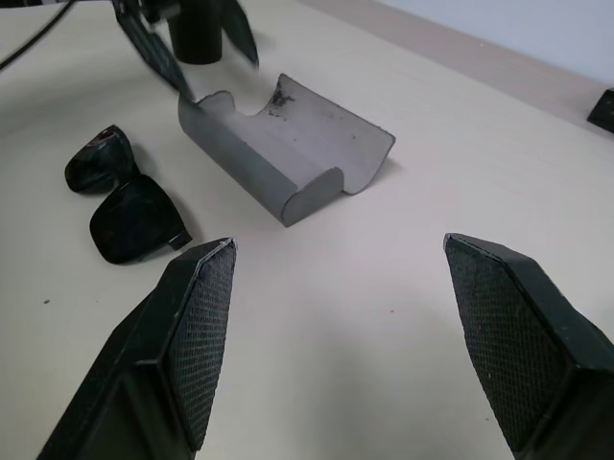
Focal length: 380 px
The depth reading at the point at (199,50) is 43.3 cm.
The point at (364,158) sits 31.4 cm from the camera.
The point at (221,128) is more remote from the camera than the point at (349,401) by 12.3 cm.
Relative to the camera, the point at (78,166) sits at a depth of 27.0 cm.
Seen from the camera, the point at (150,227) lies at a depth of 22.7 cm.
